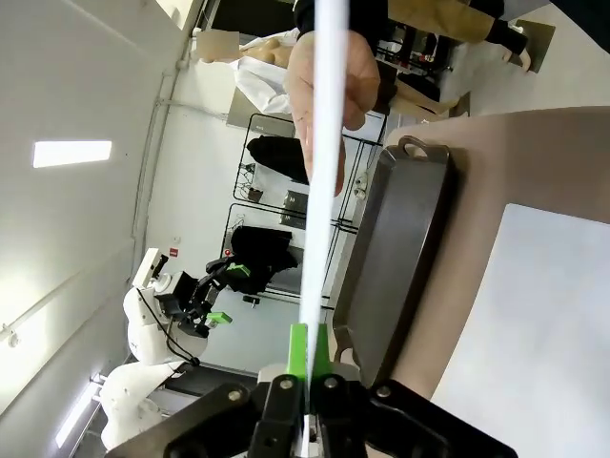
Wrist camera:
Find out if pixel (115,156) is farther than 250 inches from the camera no
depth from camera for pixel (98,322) approx. 3.393 meters
